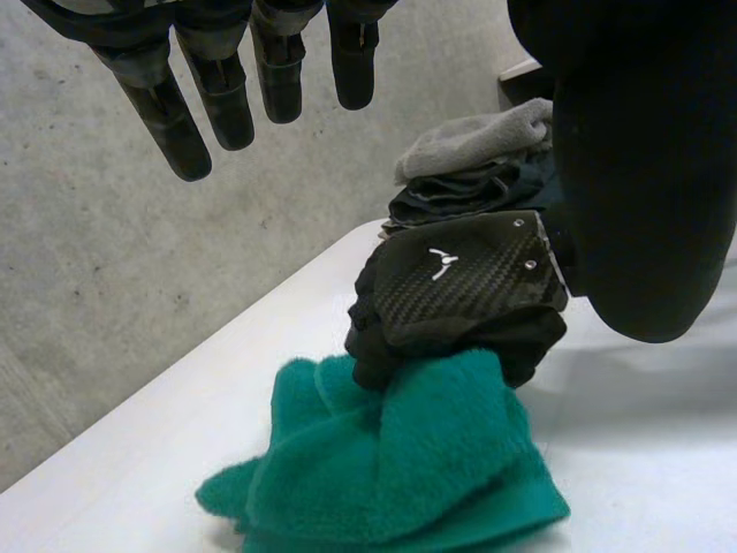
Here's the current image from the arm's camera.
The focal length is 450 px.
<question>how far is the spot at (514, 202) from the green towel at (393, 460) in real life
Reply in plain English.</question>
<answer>Around 42.2 cm, point to point.</answer>
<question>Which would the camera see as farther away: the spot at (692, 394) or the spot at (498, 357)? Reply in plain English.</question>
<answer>The spot at (692, 394) is further away.</answer>
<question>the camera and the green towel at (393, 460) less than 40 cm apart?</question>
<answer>Yes</answer>
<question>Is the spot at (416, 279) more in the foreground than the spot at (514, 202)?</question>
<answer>Yes</answer>
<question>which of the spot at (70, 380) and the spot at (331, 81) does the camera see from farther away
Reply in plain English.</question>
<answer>The spot at (331, 81) is the farther one.</answer>
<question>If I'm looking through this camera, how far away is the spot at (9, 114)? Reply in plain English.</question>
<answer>That's 52.4 cm.</answer>
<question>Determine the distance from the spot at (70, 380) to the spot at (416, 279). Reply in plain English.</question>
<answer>Estimated: 51.8 cm.</answer>
